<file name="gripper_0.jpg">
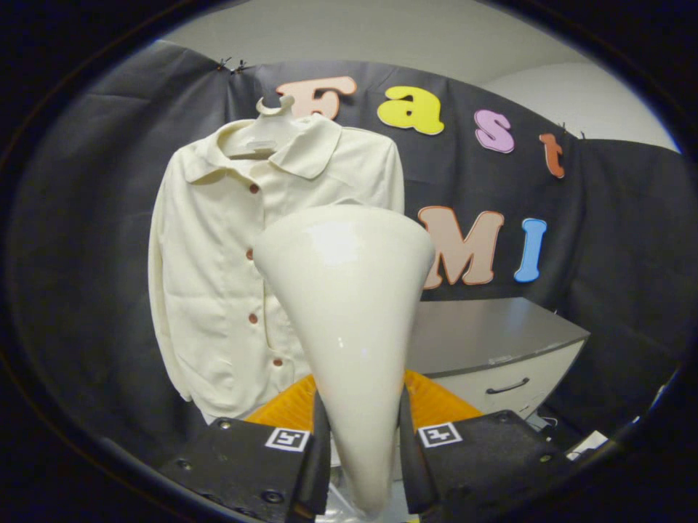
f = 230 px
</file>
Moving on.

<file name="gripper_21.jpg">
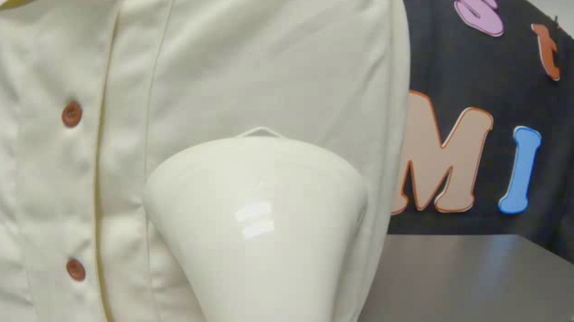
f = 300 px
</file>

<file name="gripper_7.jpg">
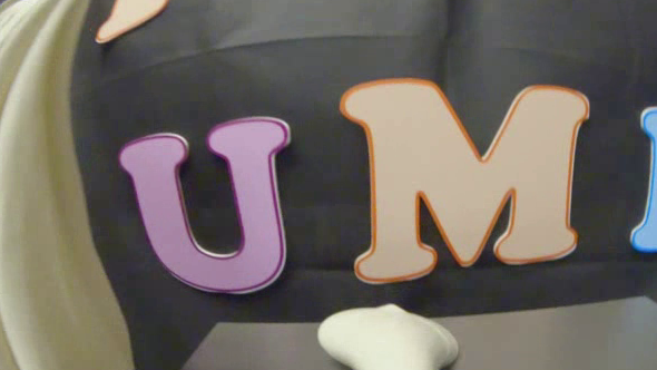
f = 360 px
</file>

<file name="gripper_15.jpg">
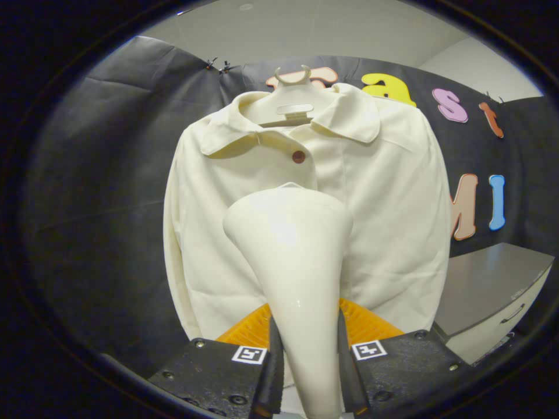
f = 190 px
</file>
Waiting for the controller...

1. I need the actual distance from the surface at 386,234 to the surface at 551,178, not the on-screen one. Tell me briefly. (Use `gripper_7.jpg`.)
25.3 cm
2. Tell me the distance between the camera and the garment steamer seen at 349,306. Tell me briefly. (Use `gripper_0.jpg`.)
Close to 10.3 cm.
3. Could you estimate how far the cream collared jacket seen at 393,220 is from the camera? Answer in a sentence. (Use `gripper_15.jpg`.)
It's roughly 17.1 cm from the lens.
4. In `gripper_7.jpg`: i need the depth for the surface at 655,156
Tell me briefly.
Close to 40.1 cm.
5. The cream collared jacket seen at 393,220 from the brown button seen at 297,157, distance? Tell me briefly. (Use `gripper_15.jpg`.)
12.7 cm or so.
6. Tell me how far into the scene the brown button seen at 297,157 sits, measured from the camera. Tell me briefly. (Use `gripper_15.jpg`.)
18.6 cm.
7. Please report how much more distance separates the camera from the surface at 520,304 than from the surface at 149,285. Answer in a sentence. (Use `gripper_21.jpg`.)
Depth difference is 10.6 cm.
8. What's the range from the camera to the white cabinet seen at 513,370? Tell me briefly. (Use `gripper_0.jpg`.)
About 30.2 cm from the camera.
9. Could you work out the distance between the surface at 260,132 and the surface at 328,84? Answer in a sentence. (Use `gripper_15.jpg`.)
I get 62.1 cm.
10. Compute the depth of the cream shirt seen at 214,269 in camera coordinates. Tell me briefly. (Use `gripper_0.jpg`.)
About 29.6 cm.
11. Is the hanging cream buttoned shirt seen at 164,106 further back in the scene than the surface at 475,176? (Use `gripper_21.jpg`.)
No.
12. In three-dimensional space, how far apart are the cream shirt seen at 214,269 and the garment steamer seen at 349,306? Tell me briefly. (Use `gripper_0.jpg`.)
27.4 cm or so.
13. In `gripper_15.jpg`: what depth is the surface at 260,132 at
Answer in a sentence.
It's about 18.3 cm away.
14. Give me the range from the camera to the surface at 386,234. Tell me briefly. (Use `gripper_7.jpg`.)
Around 48.1 cm.
